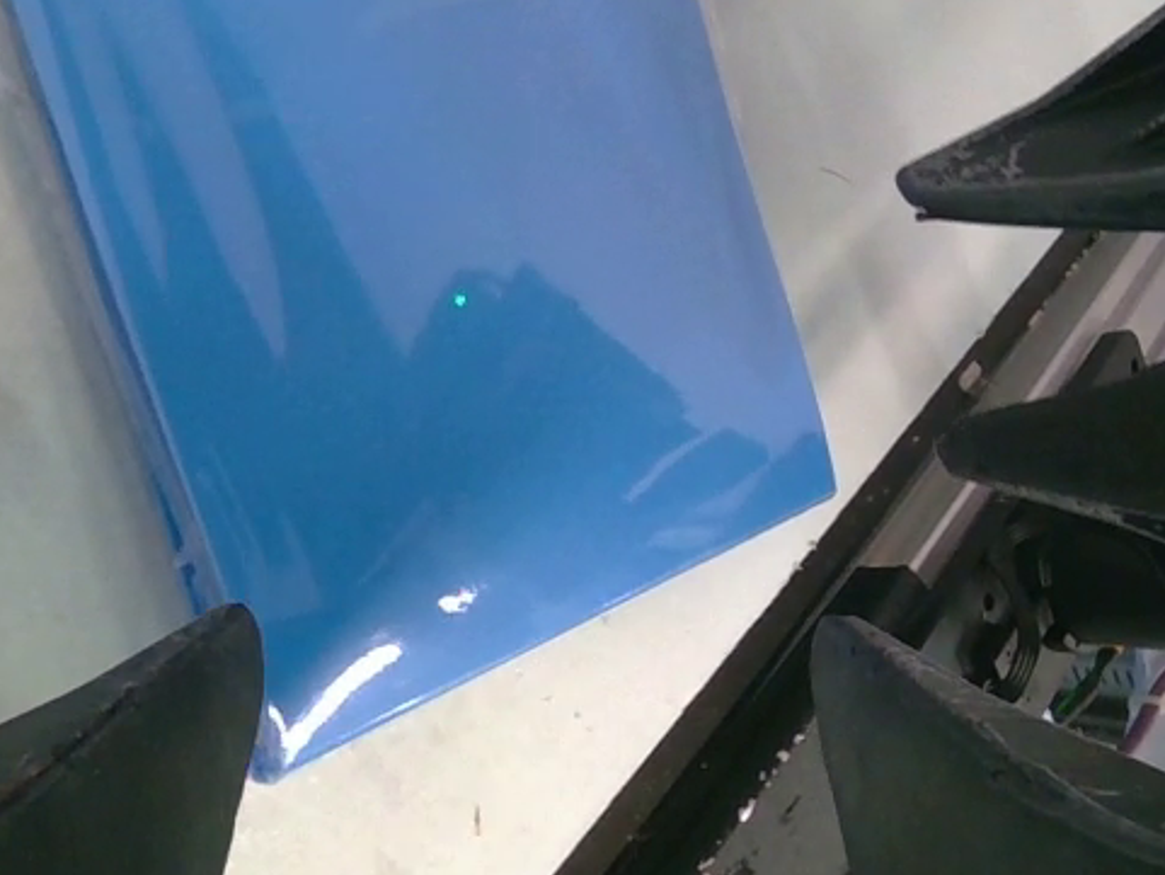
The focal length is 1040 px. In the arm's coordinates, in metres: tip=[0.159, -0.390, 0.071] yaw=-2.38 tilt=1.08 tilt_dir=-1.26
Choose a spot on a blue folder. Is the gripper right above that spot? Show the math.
Blue folder: pixel (454, 335)
Spot straight below the gripper: (356, 622)
Gap right in the picture: about 0.022 m
Gap up in the picture: about 0.055 m
Picture right, in the arm's axes = (cos(yaw), sin(yaw)) = (cos(-2.38), sin(-2.38)) = (-0.724, -0.690)
Picture up, in the arm's axes = (-sin(yaw), cos(yaw)) = (0.690, -0.724)
Move = gap right * picture right + gap up * picture up = 0.022 * (-0.724, -0.690) + 0.055 * (0.690, -0.724) = (0.022, -0.055) m
Target = tip + move = (0.159, -0.390) + (0.022, -0.055) = (0.181, -0.445) m
Distance to move = sqrt(0.022^2 + (-0.055)^2) = 0.059 m
Lined up (within 0.02 m)? 0.059 >= 0.02, so no
